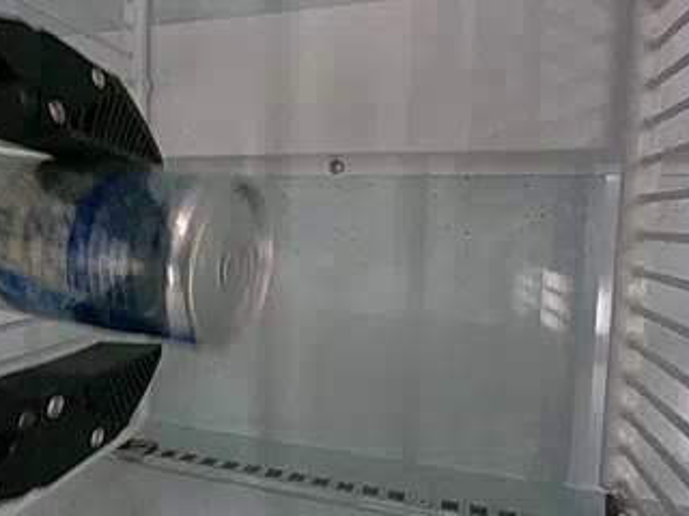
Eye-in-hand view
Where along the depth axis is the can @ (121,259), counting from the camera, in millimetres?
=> around 127 millimetres
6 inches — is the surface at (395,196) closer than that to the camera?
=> no
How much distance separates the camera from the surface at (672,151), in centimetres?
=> around 19.6 centimetres
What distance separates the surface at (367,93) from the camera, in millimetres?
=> around 266 millimetres
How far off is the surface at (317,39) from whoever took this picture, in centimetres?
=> around 26.9 centimetres
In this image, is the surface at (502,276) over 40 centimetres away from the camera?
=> no
